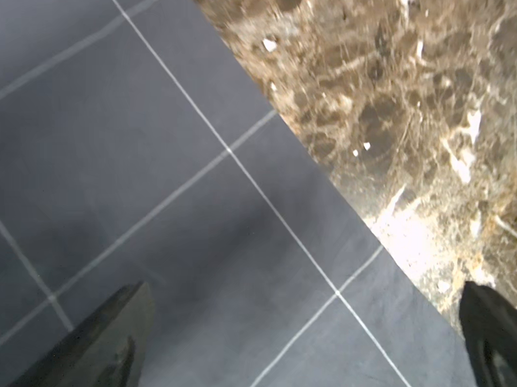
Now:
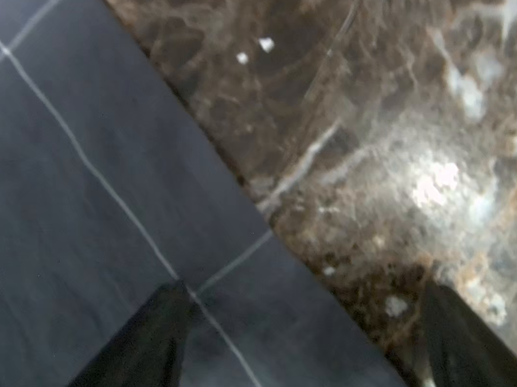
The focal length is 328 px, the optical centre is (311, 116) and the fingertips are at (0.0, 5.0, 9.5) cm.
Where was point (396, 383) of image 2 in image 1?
[450, 332]
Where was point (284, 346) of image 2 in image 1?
[392, 316]
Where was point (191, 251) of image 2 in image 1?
[341, 265]
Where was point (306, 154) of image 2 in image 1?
[390, 203]
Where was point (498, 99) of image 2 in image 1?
[475, 172]
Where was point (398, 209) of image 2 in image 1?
[438, 230]
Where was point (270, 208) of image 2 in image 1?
[375, 234]
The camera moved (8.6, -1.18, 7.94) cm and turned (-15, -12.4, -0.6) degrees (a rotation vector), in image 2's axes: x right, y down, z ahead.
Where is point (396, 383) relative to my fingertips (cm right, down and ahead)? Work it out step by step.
Same point in image 1: (450, 332)
Lens distortion: small
Corrected for the turn = (450, 332) rotated by (15, 12.4, 0.6) degrees = (516, 243)
Shift in y = 243 − 383 = -140 px
Pixels from centre = 243 − 116 = 127 px
Depth = (focal length × move down − pixels from centre × move ahead) ÷ shift = (328 × (-1.18) − 127 × 7.94) ÷ (-140) = (-387.04 − 1008.38) ÷ (-140) = -1395.42 ÷ (-140) = 10.0 cm
Right of the camera ≈ 2.6 cm
Down from the camera ≈ 7.6 cm
Offset = (right, down, depth) − fingertips = (2.6, 7.6, 10.0) − (0.0, 5.0, 9.5) = (2.6, 2.6, 0.5) cm
Is that point where the fingertips would close? no
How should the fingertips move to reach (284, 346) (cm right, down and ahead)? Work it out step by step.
Same point in image 1: (392, 316)
Lens distortion: small
Corrected for the turn = (392, 316) rotated by (15, 12.4, 0.6) degrees = (457, 223)
Shift in x = 457 − 284 = 173 px
Pixels from centre = 457 − 311 = 146 px
Depth = (focal length × move right − pixels from centre × move ahead) ÷ shift = (328 × 8.6 − 146 × 7.94) ÷ 173 = (2820.8 − 1159.24) ÷ 173 = 1661.56 ÷ 173 = 9.6 cm
Right of the camera ≈ -0.8 cm
Down from the camera ≈ 6.3 cm
Offset = (right, down, depth) − fingertips = (-0.8, 6.3, 9.6) − (0.0, 5.0, 9.5) = (-0.8, 1.3, 0.1) cm
Is that point where the fingertips would close? maybe
